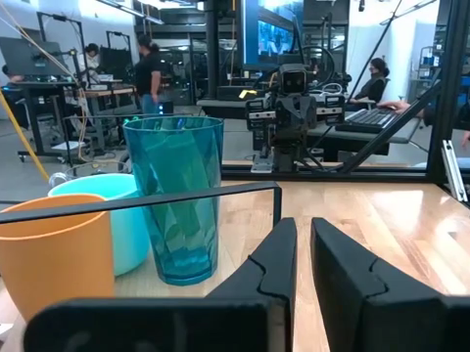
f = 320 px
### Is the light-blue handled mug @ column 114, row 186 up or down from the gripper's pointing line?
Go down.

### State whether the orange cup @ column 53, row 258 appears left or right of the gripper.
Left!

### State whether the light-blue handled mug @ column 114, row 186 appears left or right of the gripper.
Left!

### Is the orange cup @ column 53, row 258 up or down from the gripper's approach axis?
Go down.

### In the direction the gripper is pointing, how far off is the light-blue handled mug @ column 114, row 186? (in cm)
23.4 centimetres in the pointing direction.

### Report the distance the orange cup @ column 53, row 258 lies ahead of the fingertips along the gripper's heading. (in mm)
84 millimetres ahead.

